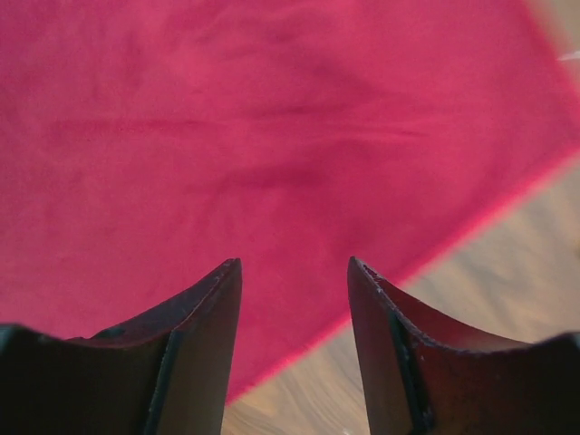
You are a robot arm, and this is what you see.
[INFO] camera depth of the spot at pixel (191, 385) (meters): 0.079
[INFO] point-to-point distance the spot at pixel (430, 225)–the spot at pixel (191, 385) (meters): 0.166
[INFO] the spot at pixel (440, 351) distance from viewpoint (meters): 0.057
